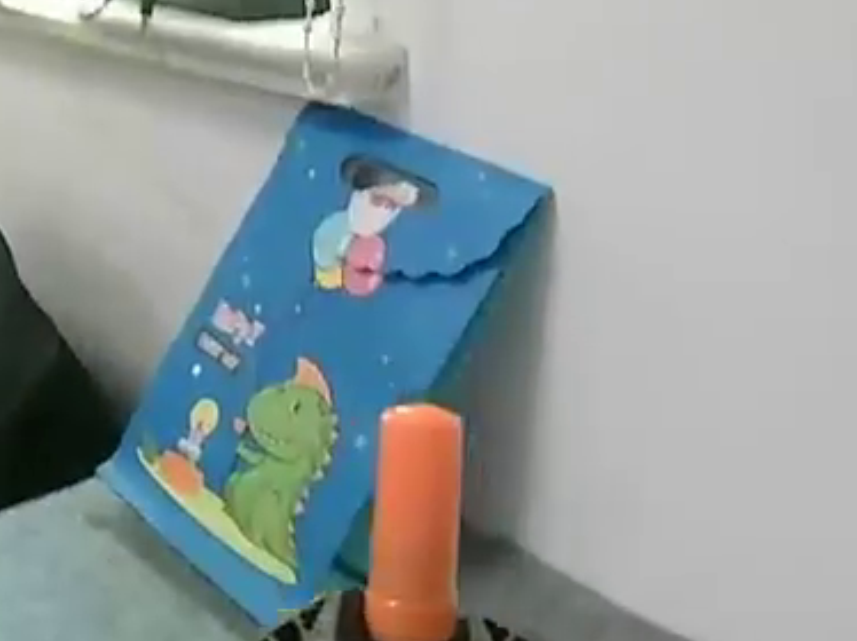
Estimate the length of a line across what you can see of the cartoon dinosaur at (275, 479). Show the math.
Real size ≈ 10.2 cm
Edges: (256, 543), (310, 363)
Apparent size = √((310 - 256)² + (543 - 363)²) = 188 px
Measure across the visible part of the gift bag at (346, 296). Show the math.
Real size ≈ 26.2 cm
Edges: (195, 563), (433, 145)
Apparent size = √((433 - 195)² + (563 - 145)²) = 481 px
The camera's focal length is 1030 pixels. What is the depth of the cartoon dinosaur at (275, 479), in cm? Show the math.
Distance = focal length × real size / apparent size = 1030 × 10.2 / 188 = 55.9 cm
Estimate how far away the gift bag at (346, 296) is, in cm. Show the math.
Distance = focal length × real size / apparent size = 1030 × 26.2 / 481 = 56.1 cm
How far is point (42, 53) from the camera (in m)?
0.815
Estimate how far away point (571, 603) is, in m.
0.560
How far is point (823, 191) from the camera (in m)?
0.423
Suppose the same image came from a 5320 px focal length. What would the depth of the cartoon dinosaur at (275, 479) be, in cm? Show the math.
Distance = focal length × real size / apparent size = 5320 × 10.2 / 188 = 288.6 cm
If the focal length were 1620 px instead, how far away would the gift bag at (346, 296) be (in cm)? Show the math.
Distance = focal length × real size / apparent size = 1620 × 26.2 / 481 = 88.2 cm
